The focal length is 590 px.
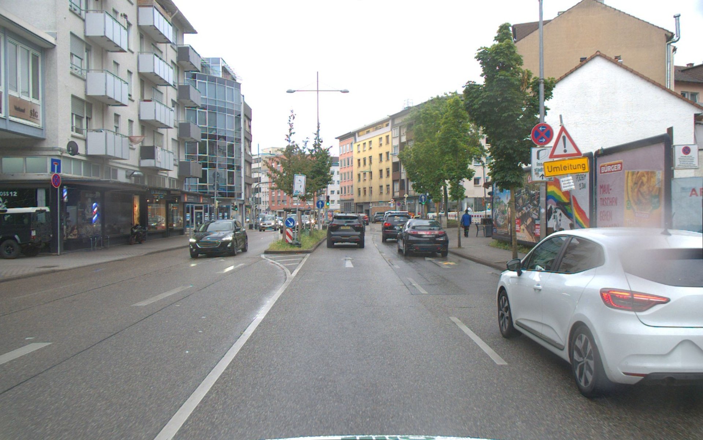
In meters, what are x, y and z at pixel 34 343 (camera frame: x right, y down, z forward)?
(-3.89, 1.46, 7.14)

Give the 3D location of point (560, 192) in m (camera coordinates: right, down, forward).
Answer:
(6.59, -0.74, 19.12)

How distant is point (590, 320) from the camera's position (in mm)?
5192

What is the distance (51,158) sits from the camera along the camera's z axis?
26.7 meters

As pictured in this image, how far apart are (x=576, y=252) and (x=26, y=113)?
2555 cm

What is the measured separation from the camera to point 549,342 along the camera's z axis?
6.37 metres

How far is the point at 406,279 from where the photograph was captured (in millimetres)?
14298

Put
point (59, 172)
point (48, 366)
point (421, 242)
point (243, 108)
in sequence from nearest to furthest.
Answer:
point (48, 366) < point (421, 242) < point (59, 172) < point (243, 108)

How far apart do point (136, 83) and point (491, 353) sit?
3479cm

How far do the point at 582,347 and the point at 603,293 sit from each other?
0.63 metres

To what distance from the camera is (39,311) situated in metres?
9.57

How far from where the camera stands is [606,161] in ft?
52.4

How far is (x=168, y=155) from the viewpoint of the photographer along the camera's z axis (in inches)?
1555

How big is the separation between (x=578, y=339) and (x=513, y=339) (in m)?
1.84

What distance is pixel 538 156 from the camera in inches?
632

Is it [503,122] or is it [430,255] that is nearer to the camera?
[503,122]

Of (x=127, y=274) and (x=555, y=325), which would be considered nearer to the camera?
(x=555, y=325)

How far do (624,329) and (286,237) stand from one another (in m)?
20.3

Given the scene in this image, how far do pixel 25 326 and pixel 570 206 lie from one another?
1529cm

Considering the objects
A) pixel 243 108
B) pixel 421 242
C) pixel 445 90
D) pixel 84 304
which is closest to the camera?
pixel 84 304

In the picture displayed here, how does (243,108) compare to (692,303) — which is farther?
(243,108)

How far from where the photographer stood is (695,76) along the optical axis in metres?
58.1

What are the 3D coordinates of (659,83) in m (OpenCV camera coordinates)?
(21.01, -8.78, 41.08)
